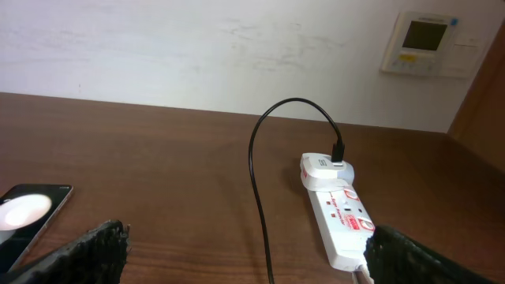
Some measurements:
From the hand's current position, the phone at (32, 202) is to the left.
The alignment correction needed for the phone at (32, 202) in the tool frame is 0.26 meters left and 0.12 meters down.
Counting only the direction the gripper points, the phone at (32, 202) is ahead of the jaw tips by 0.17 meters.
